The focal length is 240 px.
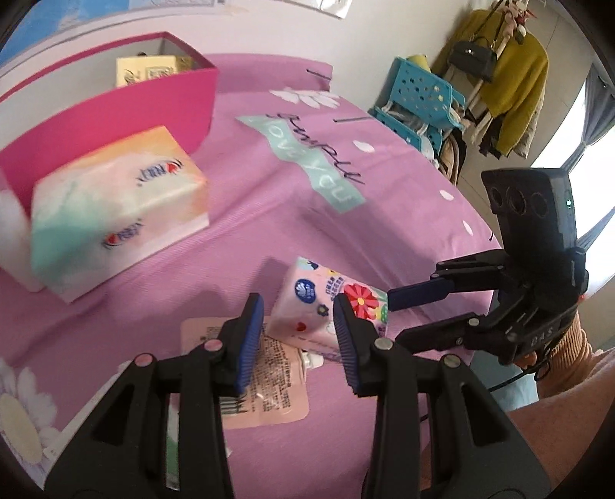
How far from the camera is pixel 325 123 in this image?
323 millimetres

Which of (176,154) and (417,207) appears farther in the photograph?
(417,207)

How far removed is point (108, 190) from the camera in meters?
0.101

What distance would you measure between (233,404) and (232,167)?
198 millimetres

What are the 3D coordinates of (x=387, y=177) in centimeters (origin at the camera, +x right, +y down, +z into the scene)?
(12.0, -8.7, 29.4)

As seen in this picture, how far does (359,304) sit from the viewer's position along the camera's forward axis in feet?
0.467

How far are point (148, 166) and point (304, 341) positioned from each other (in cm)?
14.1

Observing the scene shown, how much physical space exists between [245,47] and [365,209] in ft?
1.163

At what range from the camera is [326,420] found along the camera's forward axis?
11.9 cm

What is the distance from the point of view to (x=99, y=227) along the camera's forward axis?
9.3cm

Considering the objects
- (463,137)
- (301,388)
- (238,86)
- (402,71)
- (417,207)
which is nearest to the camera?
(301,388)

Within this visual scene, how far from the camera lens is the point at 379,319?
140mm

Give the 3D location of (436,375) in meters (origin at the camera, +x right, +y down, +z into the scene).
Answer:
(0.046, 0.045, 0.060)

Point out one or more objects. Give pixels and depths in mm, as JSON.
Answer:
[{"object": "yellow pack", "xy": [148, 69], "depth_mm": 123}, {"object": "bright pink box", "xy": [115, 114], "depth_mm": 113}, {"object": "flat pink pouch", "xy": [268, 384], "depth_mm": 115}, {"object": "big pastel tissue pack", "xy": [115, 211], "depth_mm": 99}, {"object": "pink bed sheet", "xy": [404, 215], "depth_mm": 259}]

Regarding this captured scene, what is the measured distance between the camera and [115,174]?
0.353 feet

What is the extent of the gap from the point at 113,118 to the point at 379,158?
0.325 meters

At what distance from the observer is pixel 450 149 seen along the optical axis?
879 millimetres

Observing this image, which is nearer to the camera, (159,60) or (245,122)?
(159,60)
